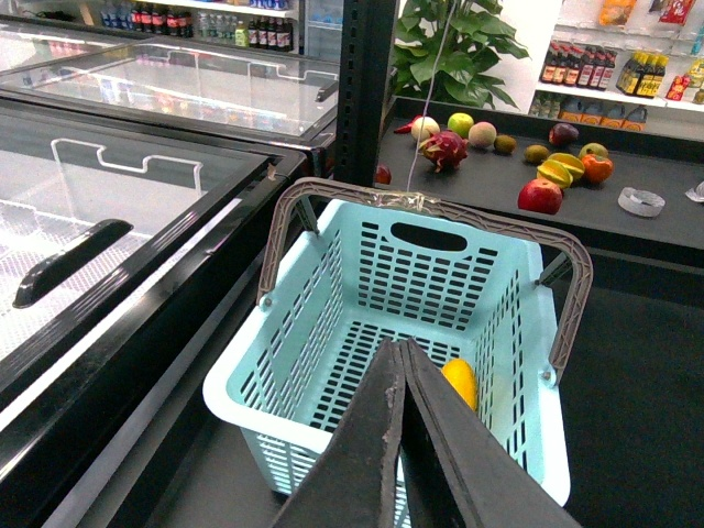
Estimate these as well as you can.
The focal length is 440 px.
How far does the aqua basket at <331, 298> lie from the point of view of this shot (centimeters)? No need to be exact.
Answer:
63 centimeters
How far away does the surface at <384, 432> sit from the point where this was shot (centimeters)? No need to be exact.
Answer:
7 centimeters
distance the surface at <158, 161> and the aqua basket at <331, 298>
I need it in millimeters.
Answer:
511 millimeters
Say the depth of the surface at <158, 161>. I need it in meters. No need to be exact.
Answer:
0.88 meters
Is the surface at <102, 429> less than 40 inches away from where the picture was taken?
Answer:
yes
